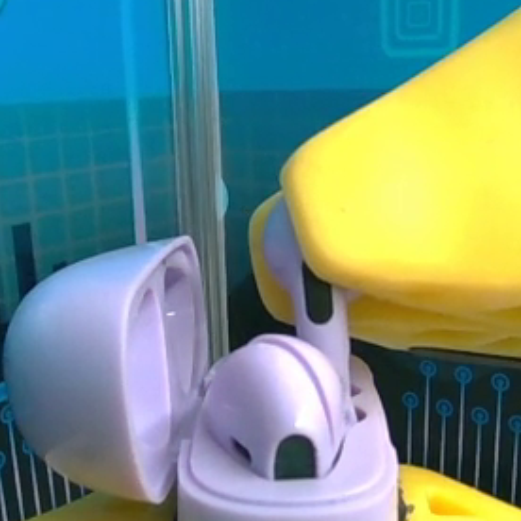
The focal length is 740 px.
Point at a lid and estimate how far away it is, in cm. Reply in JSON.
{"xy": [104, 352], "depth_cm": 6.1}
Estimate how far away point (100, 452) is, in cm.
6.2
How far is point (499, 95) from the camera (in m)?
0.08
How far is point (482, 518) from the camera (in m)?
0.07
